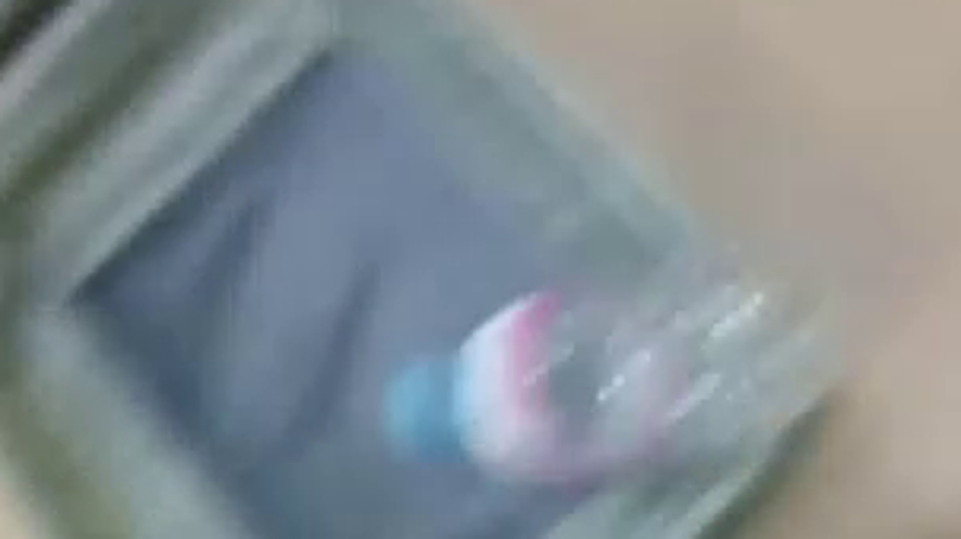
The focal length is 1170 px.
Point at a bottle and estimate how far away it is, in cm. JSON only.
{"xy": [572, 388], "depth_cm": 31.0}
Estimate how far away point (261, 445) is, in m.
0.440
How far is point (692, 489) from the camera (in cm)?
32.4
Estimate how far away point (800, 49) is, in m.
0.401
